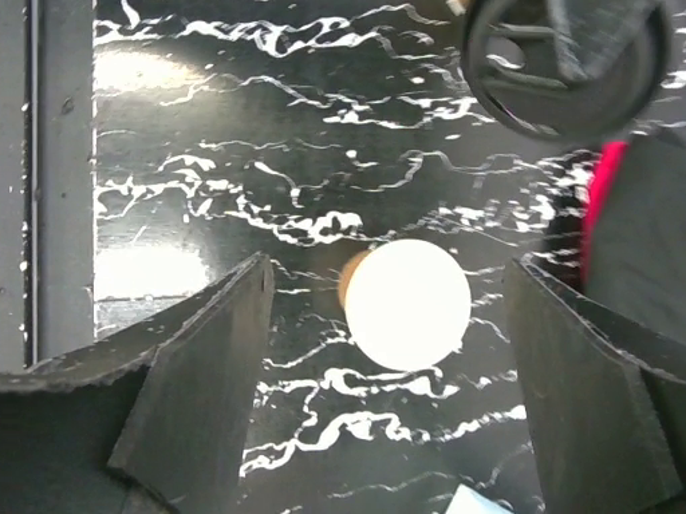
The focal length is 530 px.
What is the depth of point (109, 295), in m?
0.387
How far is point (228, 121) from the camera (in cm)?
41.7
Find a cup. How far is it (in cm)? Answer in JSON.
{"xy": [407, 303], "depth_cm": 36.0}
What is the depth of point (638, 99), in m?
0.210
